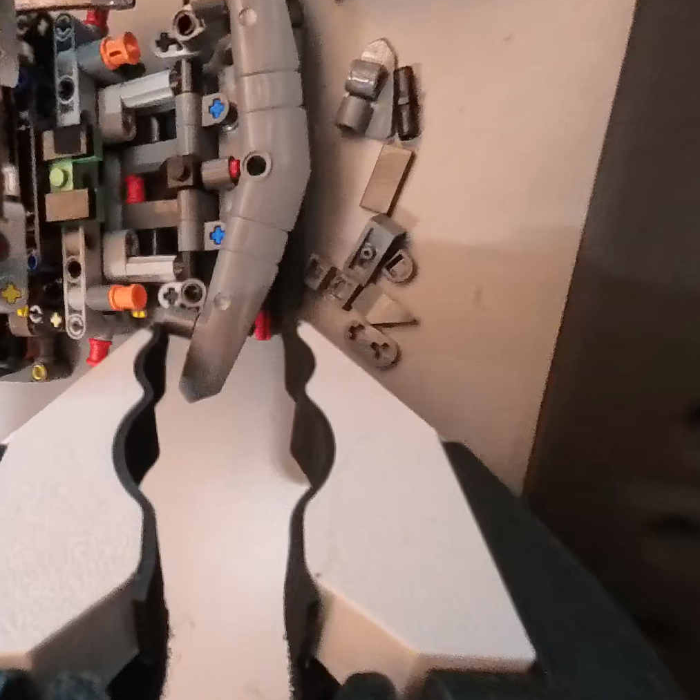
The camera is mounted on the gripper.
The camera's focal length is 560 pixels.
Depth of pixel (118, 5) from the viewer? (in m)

0.129 m.

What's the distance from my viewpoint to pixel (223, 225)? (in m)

0.140 m.

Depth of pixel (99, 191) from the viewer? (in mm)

143 mm.

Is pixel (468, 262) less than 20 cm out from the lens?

Yes.

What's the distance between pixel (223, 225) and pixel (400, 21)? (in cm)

6.6 cm.

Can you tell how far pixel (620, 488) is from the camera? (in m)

0.124 m.

